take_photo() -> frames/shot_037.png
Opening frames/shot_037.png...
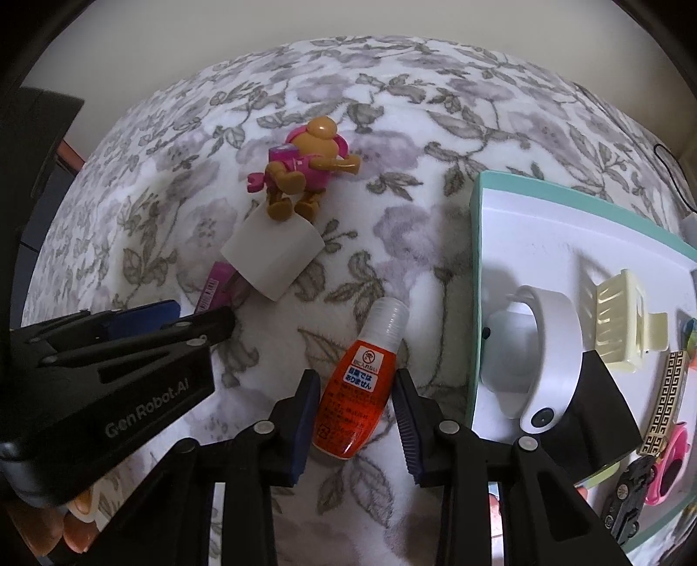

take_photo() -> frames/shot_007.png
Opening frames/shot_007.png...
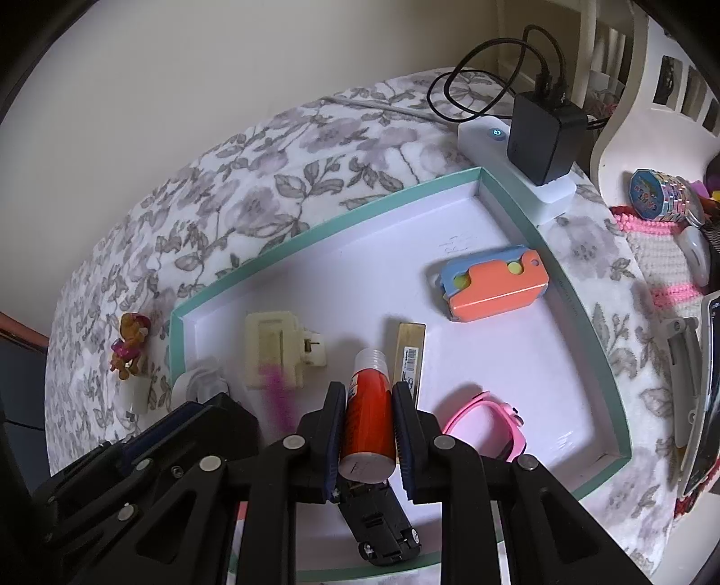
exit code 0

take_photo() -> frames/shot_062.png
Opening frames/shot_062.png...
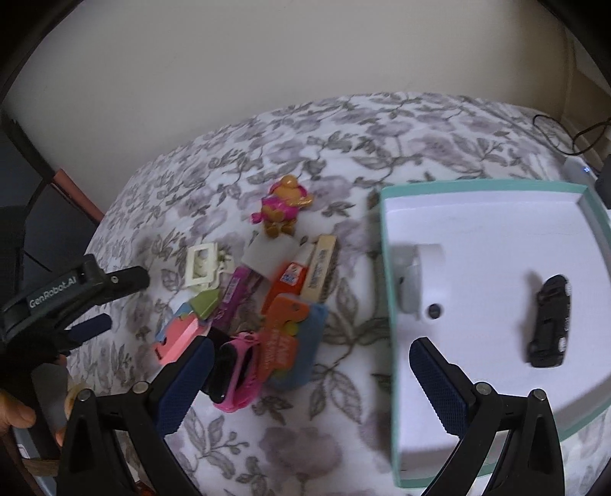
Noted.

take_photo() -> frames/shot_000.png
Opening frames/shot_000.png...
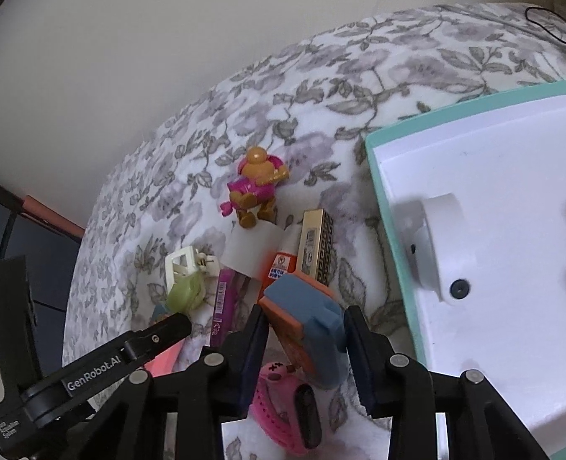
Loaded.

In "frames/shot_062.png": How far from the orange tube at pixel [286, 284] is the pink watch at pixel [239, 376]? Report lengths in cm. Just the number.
8.3

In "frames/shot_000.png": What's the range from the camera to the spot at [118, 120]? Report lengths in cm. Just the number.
57.2

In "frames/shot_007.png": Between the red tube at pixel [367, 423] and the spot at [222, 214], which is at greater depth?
spot at [222, 214]

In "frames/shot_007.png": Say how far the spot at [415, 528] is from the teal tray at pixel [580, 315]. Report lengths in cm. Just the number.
17.0

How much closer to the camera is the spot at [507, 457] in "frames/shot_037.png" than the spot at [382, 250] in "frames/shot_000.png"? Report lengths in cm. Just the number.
9.8

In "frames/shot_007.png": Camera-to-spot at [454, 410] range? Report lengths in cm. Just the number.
15.8

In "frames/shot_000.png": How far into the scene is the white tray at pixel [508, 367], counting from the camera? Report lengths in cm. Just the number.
8.4

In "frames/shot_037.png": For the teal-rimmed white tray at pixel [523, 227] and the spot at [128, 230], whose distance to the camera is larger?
spot at [128, 230]

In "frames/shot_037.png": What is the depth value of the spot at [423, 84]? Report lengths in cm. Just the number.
18.3

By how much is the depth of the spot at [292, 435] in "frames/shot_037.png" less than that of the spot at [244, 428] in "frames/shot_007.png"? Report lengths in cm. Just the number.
8.9

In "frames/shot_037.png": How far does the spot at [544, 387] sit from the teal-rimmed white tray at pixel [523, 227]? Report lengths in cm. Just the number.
10.4

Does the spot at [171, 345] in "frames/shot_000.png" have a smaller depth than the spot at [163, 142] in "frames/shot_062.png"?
Yes.

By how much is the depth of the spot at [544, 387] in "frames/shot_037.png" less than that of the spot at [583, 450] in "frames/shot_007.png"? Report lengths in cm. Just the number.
5.4

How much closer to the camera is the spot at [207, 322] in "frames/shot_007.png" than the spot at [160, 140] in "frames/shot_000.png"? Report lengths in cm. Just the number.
27.7

